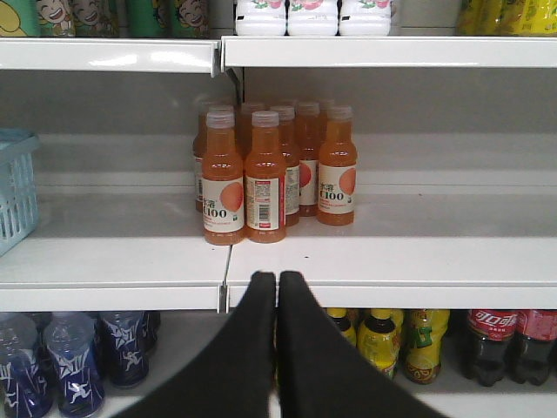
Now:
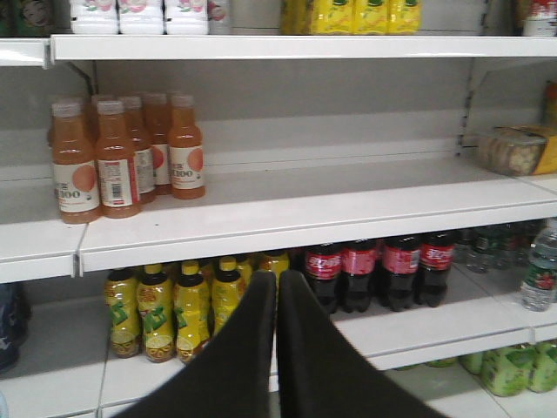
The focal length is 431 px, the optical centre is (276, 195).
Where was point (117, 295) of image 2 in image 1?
hidden
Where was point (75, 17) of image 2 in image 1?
[241, 16]
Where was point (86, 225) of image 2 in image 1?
[230, 248]
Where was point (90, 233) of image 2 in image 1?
[235, 259]
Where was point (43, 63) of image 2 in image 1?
[211, 69]
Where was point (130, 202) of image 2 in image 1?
[276, 226]
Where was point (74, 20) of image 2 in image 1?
[240, 19]
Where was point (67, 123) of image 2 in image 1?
[220, 135]
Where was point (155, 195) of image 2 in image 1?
[298, 217]
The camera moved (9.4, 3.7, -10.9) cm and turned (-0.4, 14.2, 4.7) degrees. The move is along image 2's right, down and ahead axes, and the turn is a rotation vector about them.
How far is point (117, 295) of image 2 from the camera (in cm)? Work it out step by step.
Match in image 1: hidden, so can't triangulate
Depth ≈ 80.0 cm
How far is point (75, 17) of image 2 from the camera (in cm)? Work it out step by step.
Match in image 1: (241, 16)
Lens distortion: small
Corrected for the turn = (241, 16) rotated by (0.4, -14.2, -4.7) degrees = (113, 10)
Shift in x = 113 - 75 = 38 px
Pixels from centre = 113 - 276 = -163 px
Depth = (focal length * move right - pixels from centre * move ahead) / shift = (431 * 9.4 - (-163) * (-10.9)) / 38 = (4051.4 - 1776.7) / 38 = 2274.7 / 38 = 59.9 cm
